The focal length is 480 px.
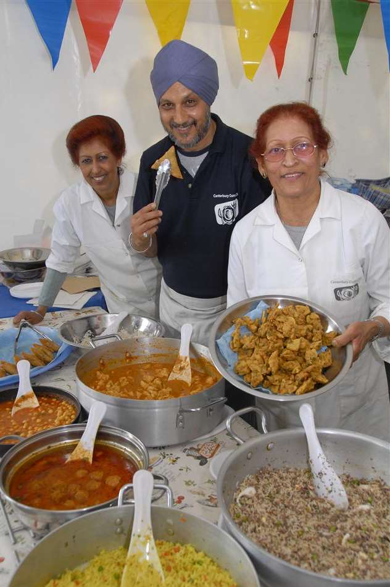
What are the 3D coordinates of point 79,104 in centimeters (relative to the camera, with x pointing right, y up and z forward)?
(-91, 149, 378)

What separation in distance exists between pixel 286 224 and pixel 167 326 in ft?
3.18

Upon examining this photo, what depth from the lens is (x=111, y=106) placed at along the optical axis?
3824mm

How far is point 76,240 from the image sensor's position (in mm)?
2844

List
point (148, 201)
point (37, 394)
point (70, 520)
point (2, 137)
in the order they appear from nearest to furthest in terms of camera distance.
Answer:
point (70, 520), point (37, 394), point (148, 201), point (2, 137)

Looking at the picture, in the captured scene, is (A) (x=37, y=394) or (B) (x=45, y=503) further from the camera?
(A) (x=37, y=394)

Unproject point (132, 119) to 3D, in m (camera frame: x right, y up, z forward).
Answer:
(-0.51, 1.41, 3.89)

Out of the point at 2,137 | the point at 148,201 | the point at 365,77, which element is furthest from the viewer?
the point at 365,77

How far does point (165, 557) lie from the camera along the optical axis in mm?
1056

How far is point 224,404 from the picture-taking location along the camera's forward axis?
64.3 inches

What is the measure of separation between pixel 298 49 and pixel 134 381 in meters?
3.53

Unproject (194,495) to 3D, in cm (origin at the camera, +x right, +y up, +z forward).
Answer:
(0, -56, 133)

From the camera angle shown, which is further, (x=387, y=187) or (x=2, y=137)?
(x=387, y=187)

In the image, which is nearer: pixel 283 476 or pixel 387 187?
pixel 283 476

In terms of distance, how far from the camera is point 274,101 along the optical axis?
419cm

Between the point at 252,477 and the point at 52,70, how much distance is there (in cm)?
343

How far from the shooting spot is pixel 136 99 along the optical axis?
3848mm

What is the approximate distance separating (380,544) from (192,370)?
0.94 meters

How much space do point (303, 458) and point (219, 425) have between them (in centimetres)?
36

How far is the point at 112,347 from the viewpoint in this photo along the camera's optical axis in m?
1.88

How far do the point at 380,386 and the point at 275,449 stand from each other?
1.01m

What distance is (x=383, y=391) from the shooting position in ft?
7.04

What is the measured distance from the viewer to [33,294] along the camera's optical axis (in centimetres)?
311
